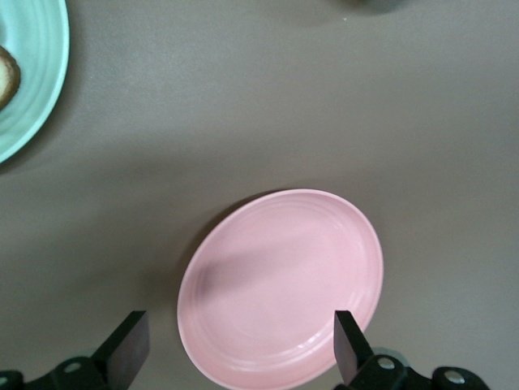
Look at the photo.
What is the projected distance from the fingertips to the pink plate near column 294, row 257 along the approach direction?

I'd say 5.3in.

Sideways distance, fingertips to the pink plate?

Maybe 1.6in right.

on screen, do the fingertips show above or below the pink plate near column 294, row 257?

In the picture, the fingertips are below the pink plate near column 294, row 257.

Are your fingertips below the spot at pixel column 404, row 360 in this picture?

No.

